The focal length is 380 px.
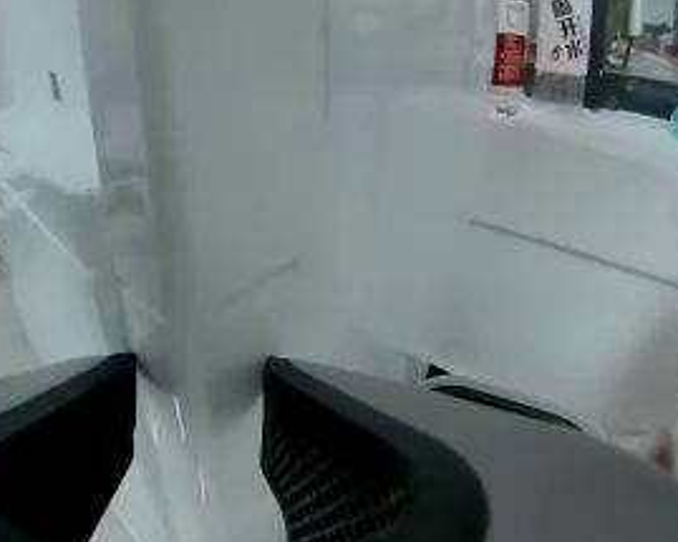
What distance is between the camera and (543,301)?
394 mm

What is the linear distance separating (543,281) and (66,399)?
0.411 metres

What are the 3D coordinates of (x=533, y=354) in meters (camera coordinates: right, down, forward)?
(0.205, 0.090, 0.416)

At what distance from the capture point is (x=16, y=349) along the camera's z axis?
0.501 m

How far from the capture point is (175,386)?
9.6 centimetres

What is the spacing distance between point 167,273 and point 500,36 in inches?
16.04

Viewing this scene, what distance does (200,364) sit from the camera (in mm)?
95

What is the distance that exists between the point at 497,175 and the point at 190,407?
0.374 meters

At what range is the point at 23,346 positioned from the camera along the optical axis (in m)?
0.509

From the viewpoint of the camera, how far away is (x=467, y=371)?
0.458 meters

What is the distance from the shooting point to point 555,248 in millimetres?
371

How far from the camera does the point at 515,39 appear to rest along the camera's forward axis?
0.354m

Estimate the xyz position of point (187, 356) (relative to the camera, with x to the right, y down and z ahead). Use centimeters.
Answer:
(-3.7, 2.3, 9.2)

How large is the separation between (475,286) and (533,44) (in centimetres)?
28.7

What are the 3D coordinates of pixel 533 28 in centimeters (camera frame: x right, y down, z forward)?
(24.7, -26.3, 39.7)

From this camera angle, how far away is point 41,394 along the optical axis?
61 millimetres

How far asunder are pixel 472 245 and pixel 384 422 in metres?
0.368
